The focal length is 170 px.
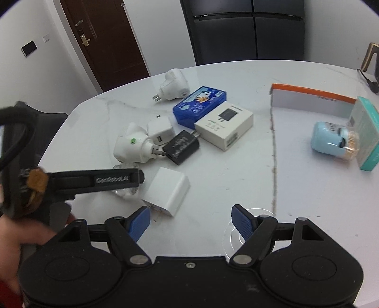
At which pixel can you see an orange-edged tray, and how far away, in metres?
(312,97), 0.239 metres

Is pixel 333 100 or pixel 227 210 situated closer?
pixel 227 210

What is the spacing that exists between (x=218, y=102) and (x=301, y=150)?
0.158 m

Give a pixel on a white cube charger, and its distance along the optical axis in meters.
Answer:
[165, 192], 0.208 meters

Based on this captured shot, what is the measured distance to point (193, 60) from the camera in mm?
1081

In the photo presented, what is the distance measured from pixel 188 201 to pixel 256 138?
0.140m

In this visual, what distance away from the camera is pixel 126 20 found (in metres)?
1.380

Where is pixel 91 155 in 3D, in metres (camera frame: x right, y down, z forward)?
(-0.201, -0.023, 0.323)

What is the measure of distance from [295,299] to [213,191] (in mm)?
187

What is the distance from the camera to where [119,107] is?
0.412 meters

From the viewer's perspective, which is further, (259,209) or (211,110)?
(211,110)

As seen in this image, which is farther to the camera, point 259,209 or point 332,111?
point 332,111

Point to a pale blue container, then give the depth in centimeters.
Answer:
(329, 140), 17.9 centimeters

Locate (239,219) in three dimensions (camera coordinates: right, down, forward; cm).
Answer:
(3.3, 3.5, 11.3)

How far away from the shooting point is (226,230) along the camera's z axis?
18.7 cm

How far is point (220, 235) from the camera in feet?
0.606

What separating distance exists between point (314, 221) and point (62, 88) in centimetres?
226.0

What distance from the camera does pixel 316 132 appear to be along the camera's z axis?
19.3cm

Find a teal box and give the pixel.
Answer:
(369, 132)

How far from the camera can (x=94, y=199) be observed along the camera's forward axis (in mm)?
254

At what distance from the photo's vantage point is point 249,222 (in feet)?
0.316
